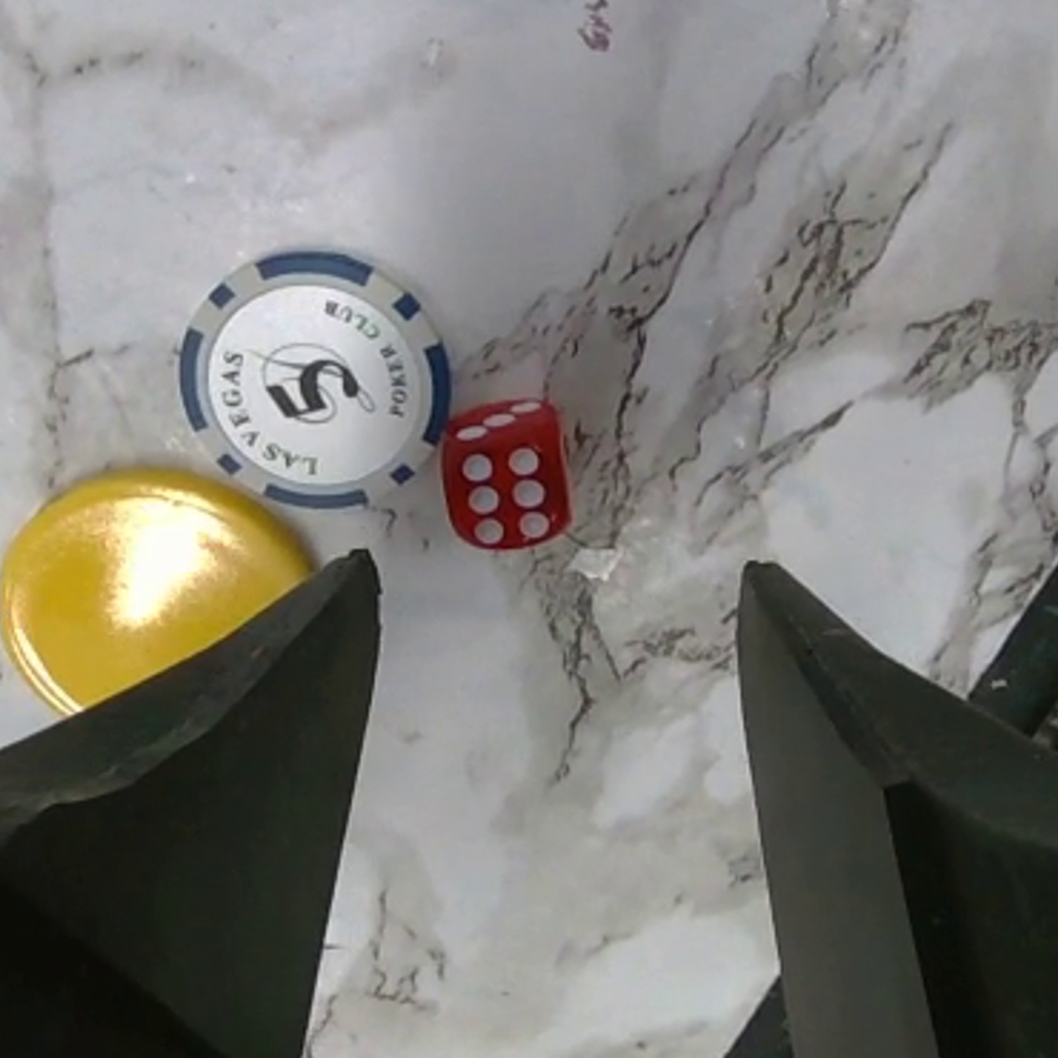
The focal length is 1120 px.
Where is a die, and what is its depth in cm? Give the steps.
Pixel: (504, 447)
Endpoints: (495, 403), (516, 547)
Apparent size = √((516 - 495)² + (547 - 403)²) = 146 px
True size ≈ 2.2 cm
Distance = focal length × true size / apparent size = 1120 × 2.2 / 146 = 16.9 cm
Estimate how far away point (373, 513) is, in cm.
18.0
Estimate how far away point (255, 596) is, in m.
0.177
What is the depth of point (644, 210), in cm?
16.4
